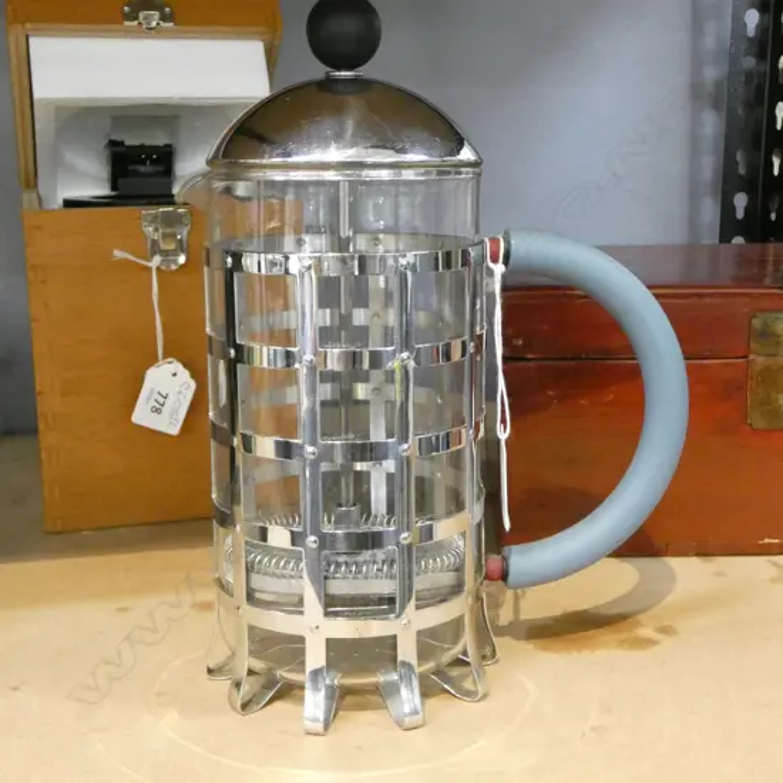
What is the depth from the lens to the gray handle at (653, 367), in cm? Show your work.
Edges: (547, 233), (543, 584)
Real size across the view ≈ 12.9 cm
Apparent size = √((547 − 543)² + (584 − 233)²) = 351 px
Focal length ≈ 1360 px
Distance = focal length × real size / apparent size = 1360 × 12.9 / 351 = 50.0 cm
